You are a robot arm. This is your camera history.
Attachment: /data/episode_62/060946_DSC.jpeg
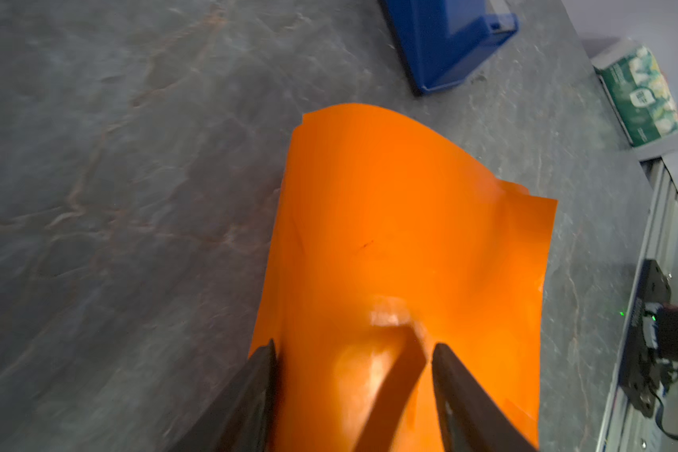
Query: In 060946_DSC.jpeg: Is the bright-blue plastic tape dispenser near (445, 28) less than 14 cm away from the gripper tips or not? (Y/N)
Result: N
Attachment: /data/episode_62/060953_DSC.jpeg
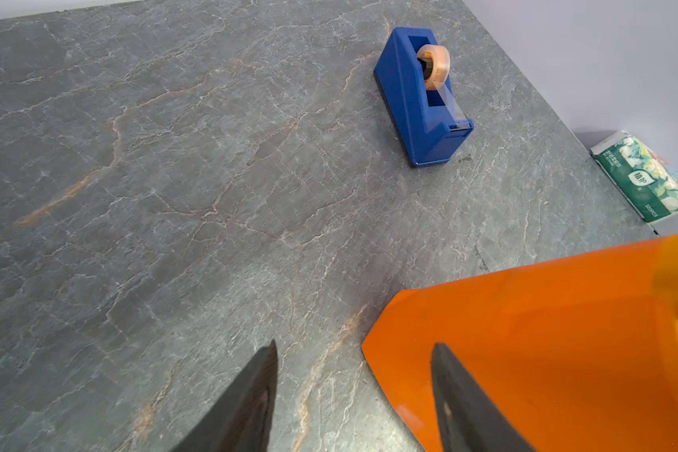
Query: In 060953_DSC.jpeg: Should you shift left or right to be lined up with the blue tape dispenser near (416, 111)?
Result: Right
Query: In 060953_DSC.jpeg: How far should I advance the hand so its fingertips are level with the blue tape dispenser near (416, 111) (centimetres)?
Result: 27.1 cm
